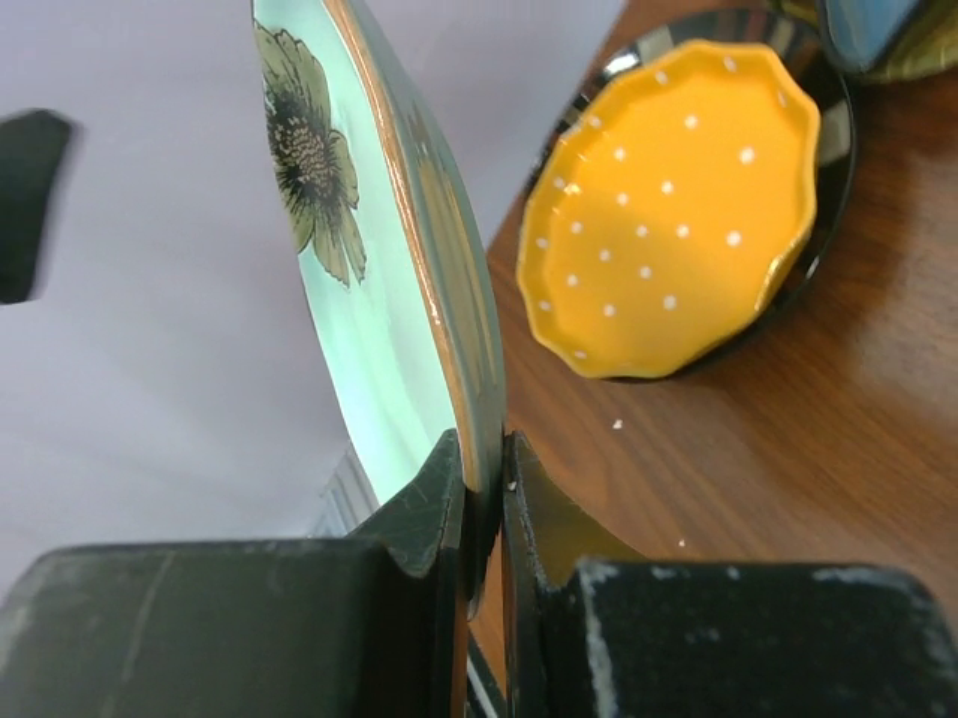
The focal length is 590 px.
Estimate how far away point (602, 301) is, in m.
0.36
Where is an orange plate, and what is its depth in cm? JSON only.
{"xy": [674, 210], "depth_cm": 33.1}
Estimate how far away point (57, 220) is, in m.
0.41
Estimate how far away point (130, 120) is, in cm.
39.2
